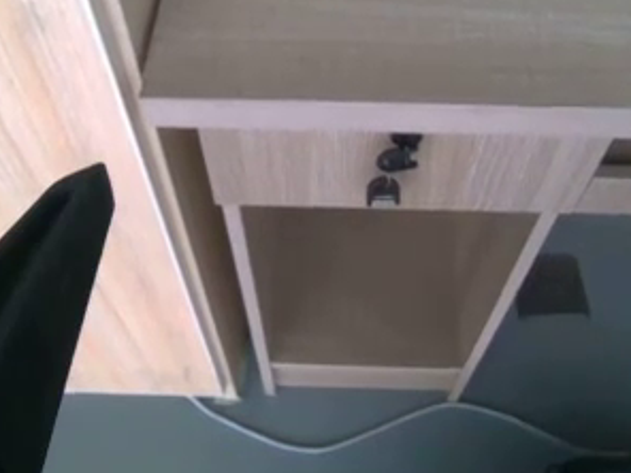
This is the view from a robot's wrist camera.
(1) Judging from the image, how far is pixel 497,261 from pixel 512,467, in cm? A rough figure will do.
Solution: Around 41 cm.
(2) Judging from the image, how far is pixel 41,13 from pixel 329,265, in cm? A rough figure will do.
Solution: Around 71 cm.
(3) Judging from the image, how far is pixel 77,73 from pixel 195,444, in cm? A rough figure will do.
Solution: Around 74 cm.
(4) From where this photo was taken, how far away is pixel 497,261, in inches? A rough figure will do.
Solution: Around 31 in.
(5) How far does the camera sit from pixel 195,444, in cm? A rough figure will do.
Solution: Around 106 cm.
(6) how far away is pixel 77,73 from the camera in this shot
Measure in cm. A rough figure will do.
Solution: Around 45 cm.
